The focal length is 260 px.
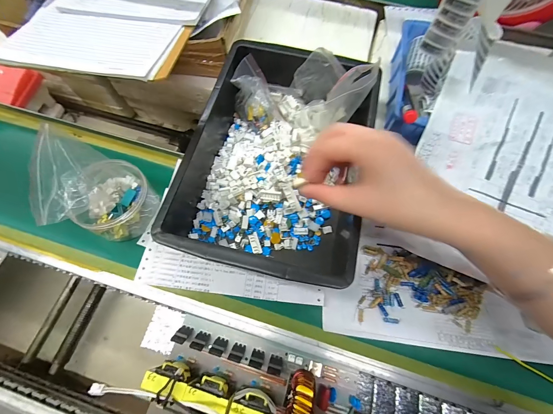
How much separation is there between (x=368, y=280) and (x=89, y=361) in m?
0.438

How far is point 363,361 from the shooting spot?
1.036 feet

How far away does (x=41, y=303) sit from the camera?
1.550 ft

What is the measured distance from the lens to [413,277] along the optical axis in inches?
13.95

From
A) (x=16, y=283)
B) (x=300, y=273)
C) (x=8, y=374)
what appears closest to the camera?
(x=300, y=273)

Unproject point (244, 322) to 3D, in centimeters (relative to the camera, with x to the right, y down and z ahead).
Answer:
(-4.0, 14.4, 32.9)

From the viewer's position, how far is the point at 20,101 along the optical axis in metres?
0.457

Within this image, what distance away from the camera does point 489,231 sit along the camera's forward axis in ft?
0.572

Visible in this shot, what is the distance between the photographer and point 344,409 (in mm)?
303

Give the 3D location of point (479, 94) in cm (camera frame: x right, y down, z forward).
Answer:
(25.6, -14.2, 33.3)

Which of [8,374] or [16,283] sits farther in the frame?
[16,283]

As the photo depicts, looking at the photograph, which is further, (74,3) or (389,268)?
(74,3)

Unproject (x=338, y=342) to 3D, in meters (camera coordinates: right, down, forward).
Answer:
(0.075, 0.165, 0.322)

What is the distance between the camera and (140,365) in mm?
423

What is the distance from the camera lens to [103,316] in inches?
16.63

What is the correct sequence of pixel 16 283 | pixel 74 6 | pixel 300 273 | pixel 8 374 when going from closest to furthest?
pixel 300 273, pixel 8 374, pixel 74 6, pixel 16 283

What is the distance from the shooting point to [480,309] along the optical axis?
1.103ft

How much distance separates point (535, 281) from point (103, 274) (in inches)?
17.40

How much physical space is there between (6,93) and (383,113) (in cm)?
64.3

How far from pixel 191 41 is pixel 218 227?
26.1cm

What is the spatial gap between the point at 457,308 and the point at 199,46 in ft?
1.616

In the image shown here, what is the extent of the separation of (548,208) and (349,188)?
29.8 cm

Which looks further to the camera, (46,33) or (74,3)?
(74,3)
